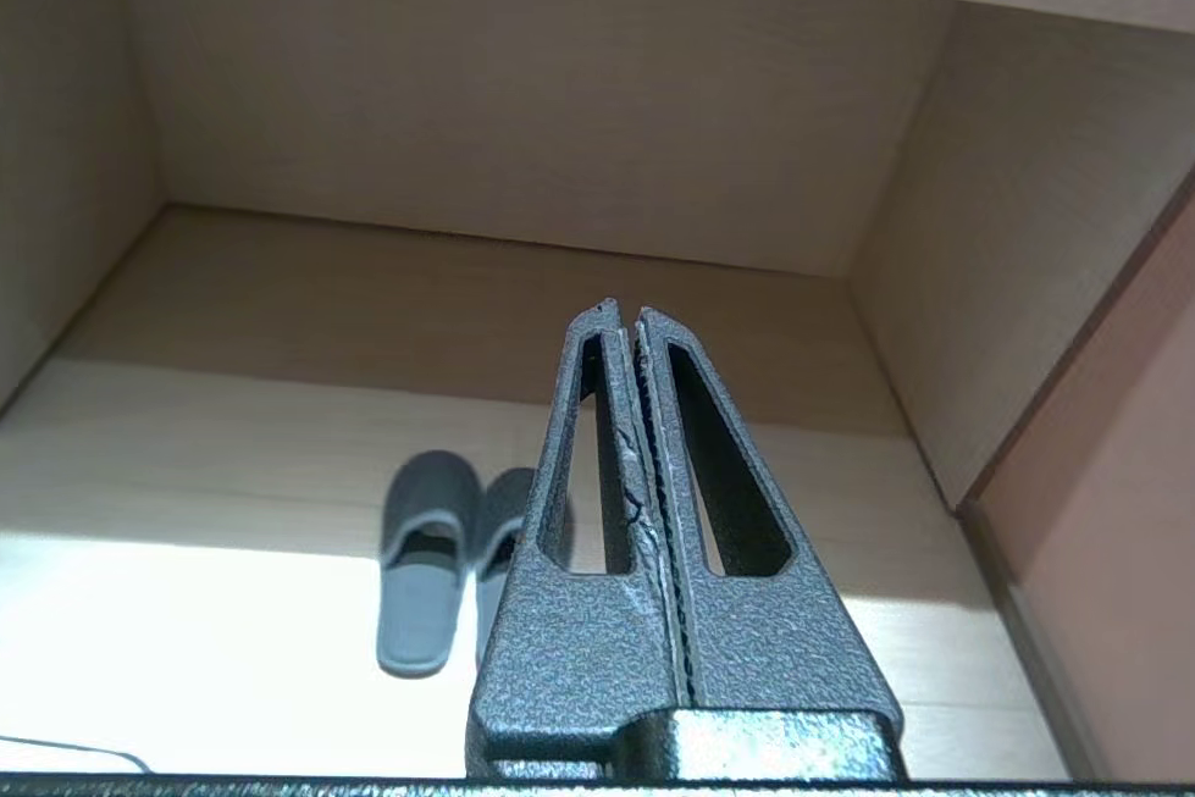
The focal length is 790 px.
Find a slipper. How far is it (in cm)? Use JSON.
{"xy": [432, 499], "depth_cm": 83.3}
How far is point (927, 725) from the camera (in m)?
0.780
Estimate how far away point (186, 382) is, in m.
1.001
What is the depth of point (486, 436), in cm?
99.8
